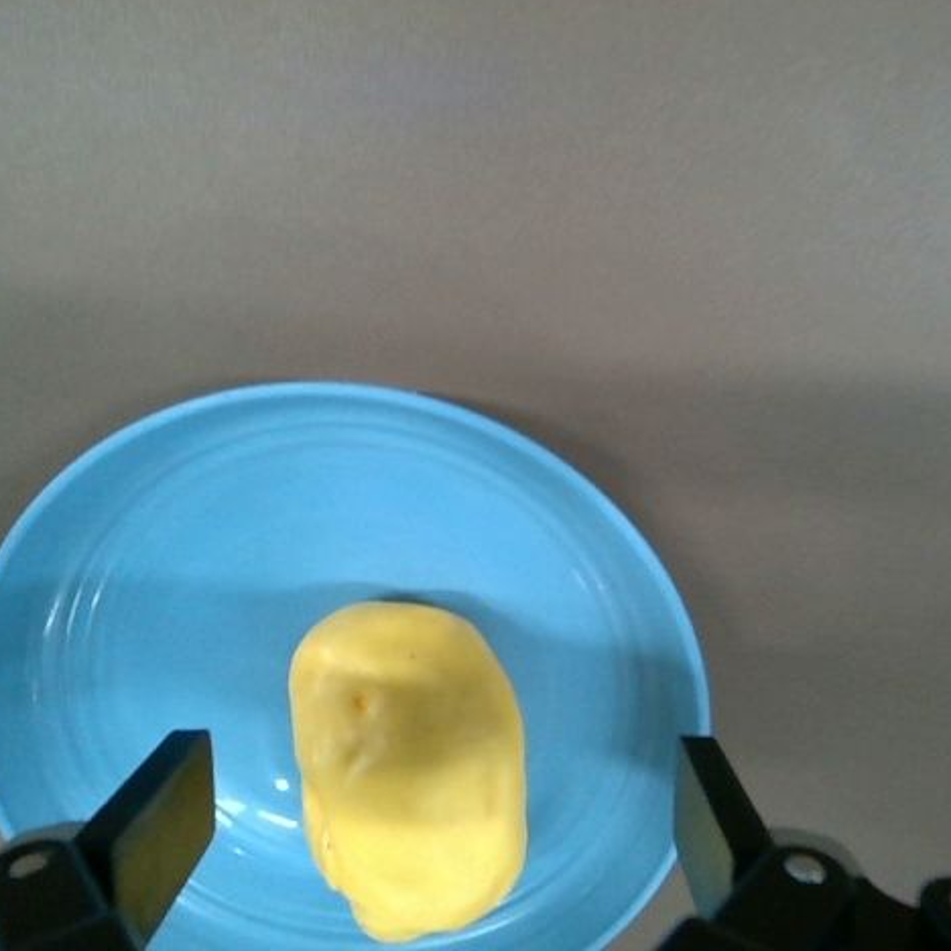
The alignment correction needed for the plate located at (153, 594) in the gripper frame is 8.6 cm to the left and 1.8 cm up.
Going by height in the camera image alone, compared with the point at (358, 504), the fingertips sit lower.
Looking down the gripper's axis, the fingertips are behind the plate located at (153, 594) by 5.8 cm.
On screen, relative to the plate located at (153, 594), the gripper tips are lower.
